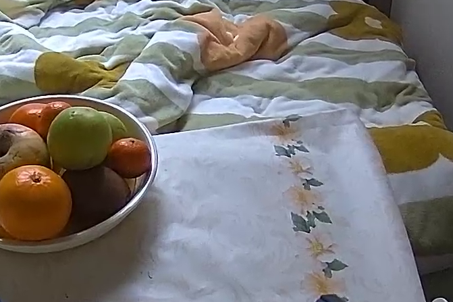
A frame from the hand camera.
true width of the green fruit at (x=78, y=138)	5.0 cm
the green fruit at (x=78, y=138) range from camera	38.1 cm
